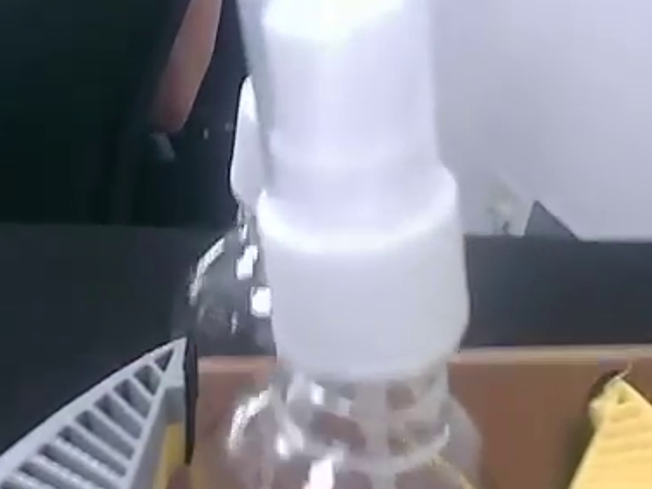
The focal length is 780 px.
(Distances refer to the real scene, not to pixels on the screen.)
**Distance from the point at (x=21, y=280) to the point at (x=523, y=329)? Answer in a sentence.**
Taking depth into account, the point at (x=523, y=329) and the point at (x=21, y=280) are 210mm apart.

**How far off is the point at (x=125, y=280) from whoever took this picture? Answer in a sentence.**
The point at (x=125, y=280) appears at a camera distance of 325mm.

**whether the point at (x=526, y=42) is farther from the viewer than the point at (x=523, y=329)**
Yes

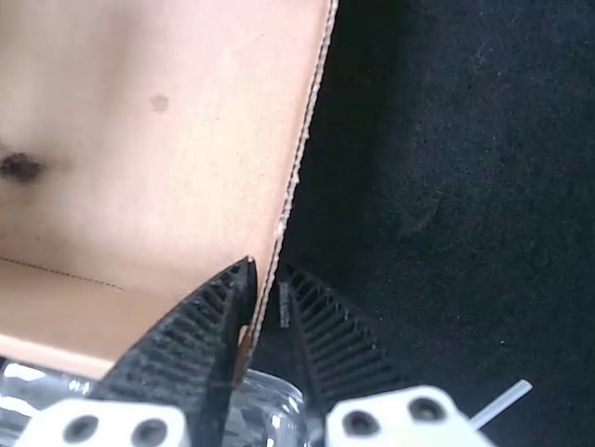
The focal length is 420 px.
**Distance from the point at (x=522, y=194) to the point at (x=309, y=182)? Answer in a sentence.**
Taking depth into account, the point at (x=309, y=182) and the point at (x=522, y=194) are 75mm apart.

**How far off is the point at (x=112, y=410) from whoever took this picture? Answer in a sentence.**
The point at (x=112, y=410) appears at a camera distance of 76mm.

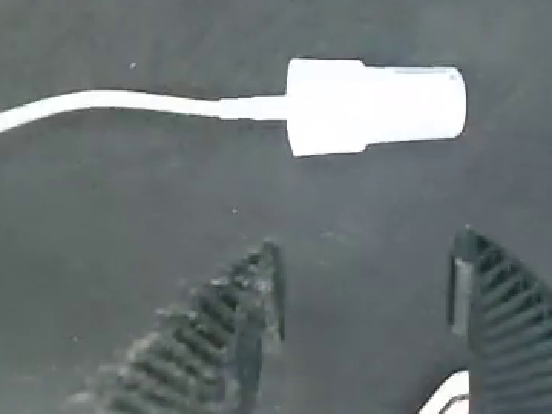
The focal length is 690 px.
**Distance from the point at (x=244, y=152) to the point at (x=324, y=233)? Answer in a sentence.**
Taking depth into account, the point at (x=324, y=233) and the point at (x=244, y=152) are 33mm apart.

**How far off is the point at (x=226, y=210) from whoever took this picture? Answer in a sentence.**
The point at (x=226, y=210) appears at a camera distance of 190mm.

